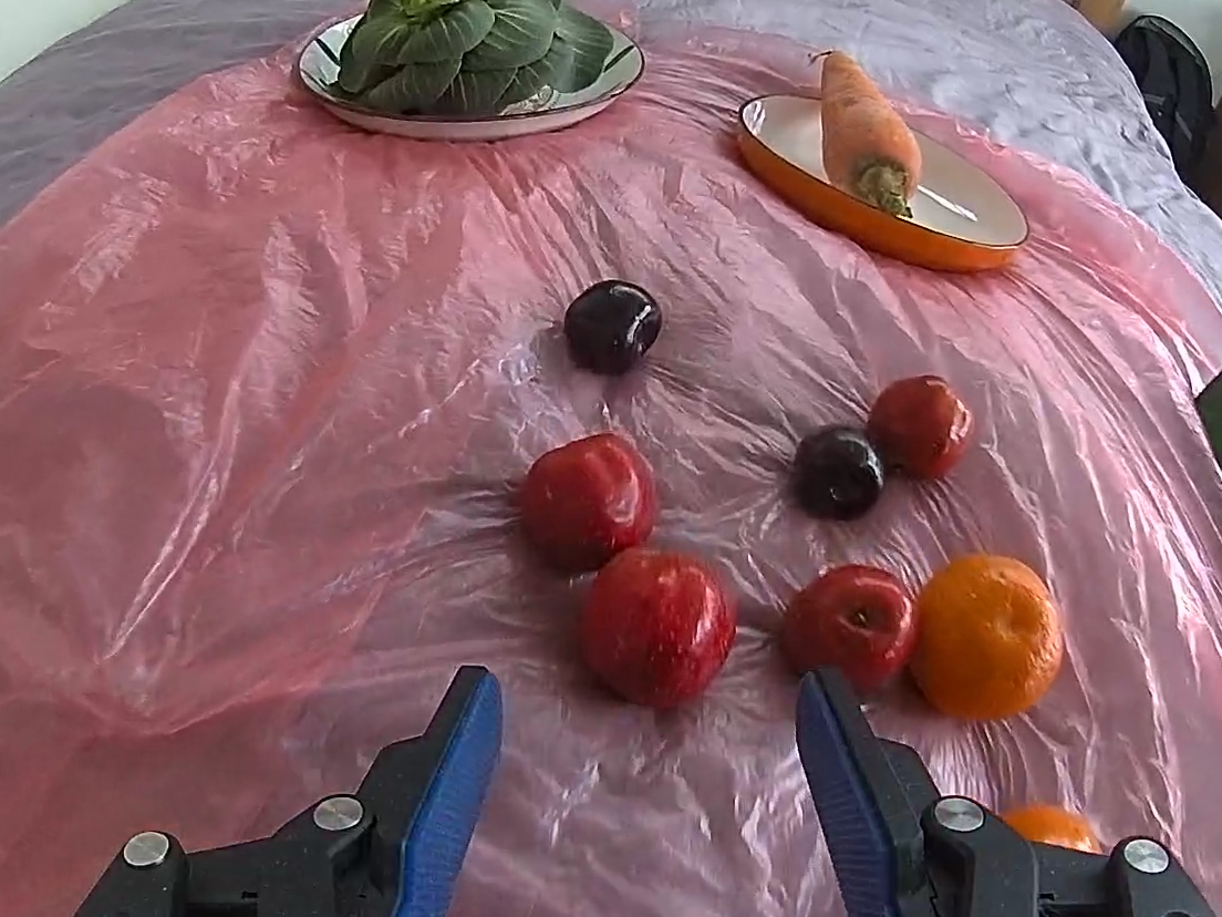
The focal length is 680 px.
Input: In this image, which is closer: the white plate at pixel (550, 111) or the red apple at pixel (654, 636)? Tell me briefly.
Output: The red apple is closer to the camera.
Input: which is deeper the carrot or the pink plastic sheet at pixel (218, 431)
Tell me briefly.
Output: The carrot is farther.
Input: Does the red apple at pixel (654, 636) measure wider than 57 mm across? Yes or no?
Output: No
